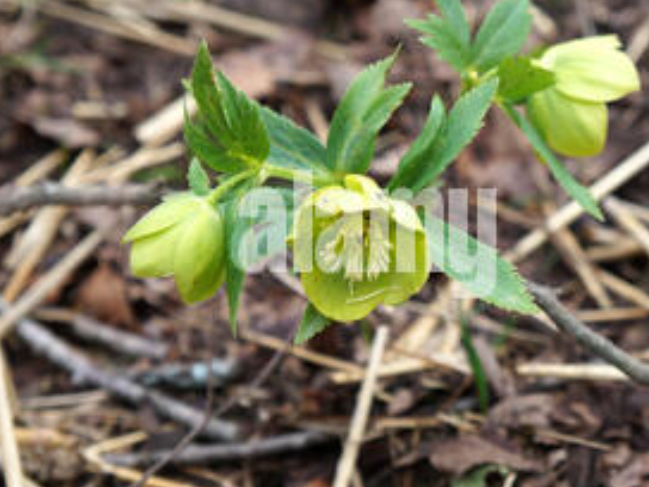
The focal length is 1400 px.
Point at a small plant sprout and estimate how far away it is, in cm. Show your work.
Location: (340, 192)
Edges: (134, 273), (631, 63)
Apparent size = √((631 - 134)² + (273 - 63)²) = 540 px
Physical size ≈ 16.4 cm
Depth = focal length · physical size / apparent size = 1400 · 16.4 / 540 = 42.5 cm
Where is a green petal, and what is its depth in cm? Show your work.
Location: (366, 290)
Edges: (311, 301), (430, 270)
Apparent size = √((430 - 311)² + (301 - 270)²) = 123 px
Physical size ≈ 3.6 cm
Depth = focal length · physical size / apparent size = 1400 · 3.6 / 123 = 41.0 cm
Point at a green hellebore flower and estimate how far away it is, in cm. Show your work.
Location: (359, 249)
Edges: (316, 192), (399, 301)
Apparent size = √((399 - 316)² + (301 - 192)²) = 137 px
Physical size ≈ 4.0 cm
Depth = focal length · physical size / apparent size = 1400 · 4.0 / 137 = 40.9 cm
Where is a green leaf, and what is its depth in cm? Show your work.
Location: (232, 261)
Edges: (235, 189), (235, 335)
Apparent size = 335 - 189 = 146 px
Physical size ≈ 4.4 cm
Depth = focal length · physical size / apparent size = 1400 · 4.4 / 146 = 42.2 cm
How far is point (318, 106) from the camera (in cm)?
64.3
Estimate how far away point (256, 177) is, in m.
0.43
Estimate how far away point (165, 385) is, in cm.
55.7
